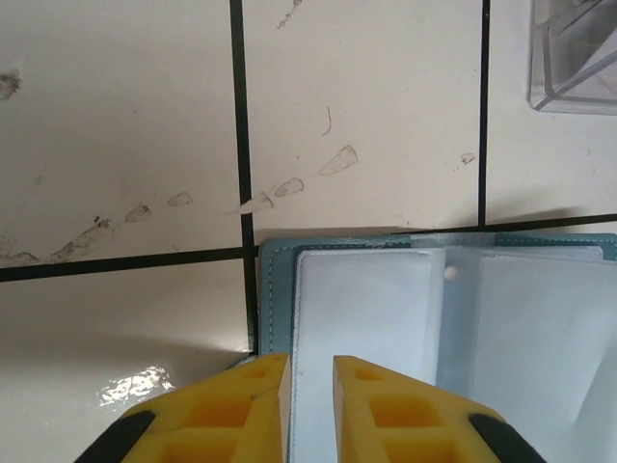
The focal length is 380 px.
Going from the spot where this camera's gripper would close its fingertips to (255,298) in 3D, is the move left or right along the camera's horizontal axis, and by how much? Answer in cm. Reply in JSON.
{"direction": "left", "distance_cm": 1.9}

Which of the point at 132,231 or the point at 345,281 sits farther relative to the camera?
the point at 345,281

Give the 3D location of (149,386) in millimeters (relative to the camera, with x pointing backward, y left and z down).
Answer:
(-123, 51, 49)

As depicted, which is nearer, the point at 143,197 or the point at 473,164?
the point at 143,197

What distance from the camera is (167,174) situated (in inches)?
4.62

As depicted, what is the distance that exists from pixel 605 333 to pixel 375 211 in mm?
94

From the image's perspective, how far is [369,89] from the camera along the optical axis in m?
0.137

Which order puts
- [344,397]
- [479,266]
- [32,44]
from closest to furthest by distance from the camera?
[344,397], [32,44], [479,266]

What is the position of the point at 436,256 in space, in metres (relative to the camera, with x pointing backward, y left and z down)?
(-0.146, -0.050, 0.009)

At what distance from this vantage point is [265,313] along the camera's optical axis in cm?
13.0

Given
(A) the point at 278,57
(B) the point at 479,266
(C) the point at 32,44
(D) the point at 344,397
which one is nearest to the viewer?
(D) the point at 344,397

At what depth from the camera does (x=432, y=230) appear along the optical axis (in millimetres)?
153

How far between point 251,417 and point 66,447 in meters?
0.091

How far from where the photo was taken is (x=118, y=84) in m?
0.110

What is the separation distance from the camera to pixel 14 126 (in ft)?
0.338

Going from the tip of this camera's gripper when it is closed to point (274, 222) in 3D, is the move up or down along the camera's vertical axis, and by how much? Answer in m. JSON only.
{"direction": "up", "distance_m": 0.038}

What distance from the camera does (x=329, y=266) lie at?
0.452 feet

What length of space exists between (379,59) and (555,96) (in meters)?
0.089

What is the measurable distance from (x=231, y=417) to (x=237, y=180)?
75 millimetres

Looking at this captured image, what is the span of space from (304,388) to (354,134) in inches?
3.63

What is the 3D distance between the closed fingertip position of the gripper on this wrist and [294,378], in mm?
46

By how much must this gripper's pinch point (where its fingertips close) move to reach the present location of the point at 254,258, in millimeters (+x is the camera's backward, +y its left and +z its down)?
(-36, 19, -26)

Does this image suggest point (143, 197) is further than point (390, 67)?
No

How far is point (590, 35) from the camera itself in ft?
0.550

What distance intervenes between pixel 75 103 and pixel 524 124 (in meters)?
0.170

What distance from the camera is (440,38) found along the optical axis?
145 mm

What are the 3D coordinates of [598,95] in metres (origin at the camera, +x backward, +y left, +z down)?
(-0.175, -0.135, -0.064)
